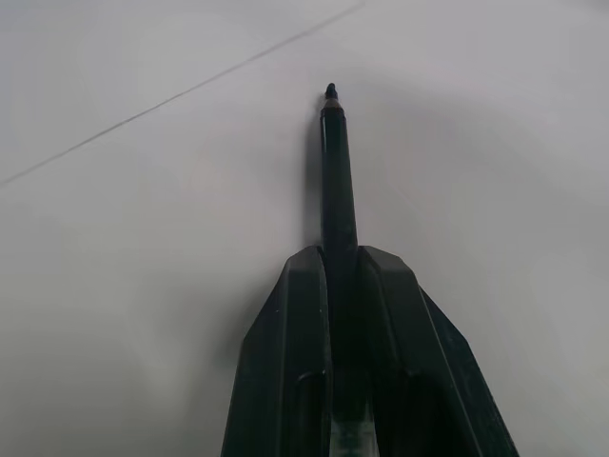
How much distance lies between the surface at 331,192 and the surface at 224,221, point to point?

3.2 cm.

Estimate the camera's range to the surface at 224,221.

10.9 cm.

Tell me the distance from the viewpoint to the surface at 331,192.

10.4 cm.

How far do you reckon the surface at 218,69 is from the surface at 304,246?

9.5 cm.

From where the camera stands, is the surface at 44,164 or the surface at 128,380 closer?

The surface at 128,380.

closer to camera: the surface at 304,246 or the surface at 218,69?

The surface at 304,246.

From this vantage point, how far off is the surface at 333,265?

9.1 cm.

